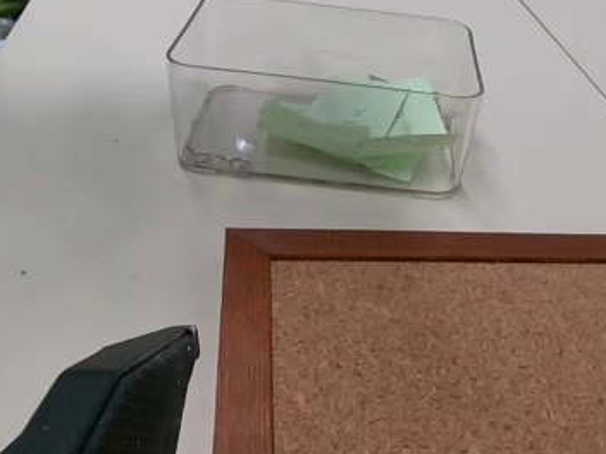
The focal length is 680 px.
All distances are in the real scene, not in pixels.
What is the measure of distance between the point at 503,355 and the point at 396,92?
147 millimetres

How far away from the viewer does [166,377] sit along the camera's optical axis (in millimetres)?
87

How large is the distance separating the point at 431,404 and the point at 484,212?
0.129m

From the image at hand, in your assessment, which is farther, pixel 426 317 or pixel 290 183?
pixel 290 183

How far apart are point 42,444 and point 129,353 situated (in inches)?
0.79

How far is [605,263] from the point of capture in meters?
0.281

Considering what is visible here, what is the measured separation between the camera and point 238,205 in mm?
314

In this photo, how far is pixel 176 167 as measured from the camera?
339 mm

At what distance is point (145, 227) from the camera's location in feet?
0.980

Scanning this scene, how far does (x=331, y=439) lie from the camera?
7.89 inches

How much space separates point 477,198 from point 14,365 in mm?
213

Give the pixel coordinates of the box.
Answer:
(326,35)

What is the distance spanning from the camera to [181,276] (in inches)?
10.74

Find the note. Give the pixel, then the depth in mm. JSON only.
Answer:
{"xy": [365, 128], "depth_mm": 340}

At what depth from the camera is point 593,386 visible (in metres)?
0.220

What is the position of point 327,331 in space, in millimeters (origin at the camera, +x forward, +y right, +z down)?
(237, 9, 37)

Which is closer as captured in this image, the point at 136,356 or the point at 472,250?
the point at 136,356

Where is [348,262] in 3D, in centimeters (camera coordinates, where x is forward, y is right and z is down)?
(27.4, 1.9, 1.5)

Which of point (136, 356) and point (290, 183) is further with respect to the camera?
point (290, 183)
